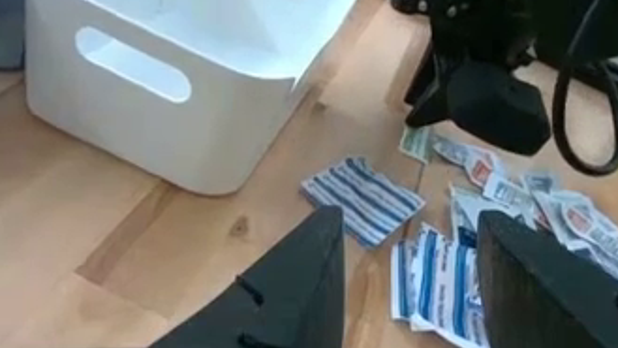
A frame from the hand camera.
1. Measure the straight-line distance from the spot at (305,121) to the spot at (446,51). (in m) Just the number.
0.118
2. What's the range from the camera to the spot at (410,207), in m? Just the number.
0.381
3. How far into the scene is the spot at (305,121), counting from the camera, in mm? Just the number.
430
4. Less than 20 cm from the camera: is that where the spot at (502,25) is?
no
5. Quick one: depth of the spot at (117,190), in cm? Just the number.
31.9
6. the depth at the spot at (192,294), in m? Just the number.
0.286
